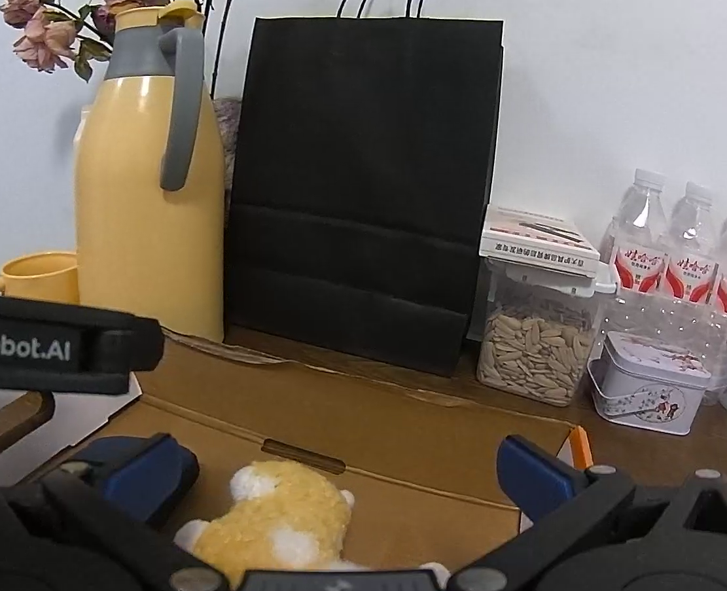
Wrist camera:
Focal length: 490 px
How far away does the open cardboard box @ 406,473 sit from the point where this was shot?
Roughly 29.1cm.
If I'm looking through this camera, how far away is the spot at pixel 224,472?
Roughly 28.2cm.
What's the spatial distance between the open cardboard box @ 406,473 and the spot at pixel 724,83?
Roughly 51.8cm.
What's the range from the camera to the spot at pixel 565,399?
Roughly 40.6cm.
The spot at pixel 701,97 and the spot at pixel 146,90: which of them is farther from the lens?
The spot at pixel 701,97.
